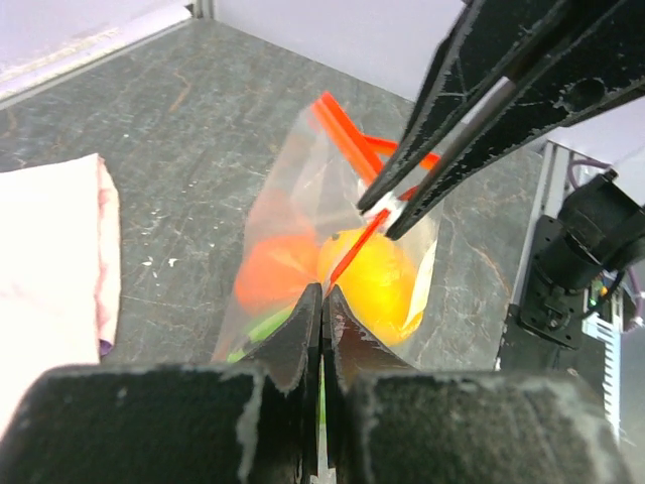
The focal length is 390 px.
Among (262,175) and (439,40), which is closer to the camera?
(262,175)

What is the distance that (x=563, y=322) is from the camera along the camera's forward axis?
437 millimetres

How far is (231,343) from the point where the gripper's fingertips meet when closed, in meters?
0.249

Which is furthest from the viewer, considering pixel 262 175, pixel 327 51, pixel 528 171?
pixel 327 51

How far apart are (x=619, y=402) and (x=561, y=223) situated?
19.2 centimetres

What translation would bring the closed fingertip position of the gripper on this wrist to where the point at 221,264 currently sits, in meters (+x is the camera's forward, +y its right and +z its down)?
(0.280, -0.115, 0.006)

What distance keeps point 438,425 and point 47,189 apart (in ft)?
1.657

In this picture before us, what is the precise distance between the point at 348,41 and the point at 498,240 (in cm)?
46.1

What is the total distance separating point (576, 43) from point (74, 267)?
16.39 inches

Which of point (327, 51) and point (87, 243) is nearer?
point (87, 243)

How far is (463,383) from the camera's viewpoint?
0.033 m

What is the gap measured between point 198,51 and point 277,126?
0.808 feet

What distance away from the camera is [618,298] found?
487 mm

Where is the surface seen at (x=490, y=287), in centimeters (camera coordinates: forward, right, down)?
(46.9, 19.3, 5.6)

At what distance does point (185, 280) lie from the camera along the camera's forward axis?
0.410 metres

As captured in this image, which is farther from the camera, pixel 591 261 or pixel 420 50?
pixel 420 50

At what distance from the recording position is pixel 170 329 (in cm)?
37.5

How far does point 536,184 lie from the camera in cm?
61.2

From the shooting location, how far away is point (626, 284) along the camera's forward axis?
1.647 ft

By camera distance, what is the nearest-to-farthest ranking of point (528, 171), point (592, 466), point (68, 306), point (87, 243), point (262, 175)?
point (592, 466) < point (68, 306) < point (87, 243) < point (262, 175) < point (528, 171)

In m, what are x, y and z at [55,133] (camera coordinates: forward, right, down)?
(0.513, -0.360, -0.142)

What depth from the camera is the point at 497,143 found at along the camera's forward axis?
0.114 m

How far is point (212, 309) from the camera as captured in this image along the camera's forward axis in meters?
0.395

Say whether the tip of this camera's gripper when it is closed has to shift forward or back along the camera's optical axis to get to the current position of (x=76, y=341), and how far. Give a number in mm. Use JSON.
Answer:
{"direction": "forward", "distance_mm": 188}

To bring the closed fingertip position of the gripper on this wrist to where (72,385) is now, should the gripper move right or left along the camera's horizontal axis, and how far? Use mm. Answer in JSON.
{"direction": "left", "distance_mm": 19}

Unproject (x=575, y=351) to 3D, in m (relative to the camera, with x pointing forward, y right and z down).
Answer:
(0.427, 0.271, 0.121)
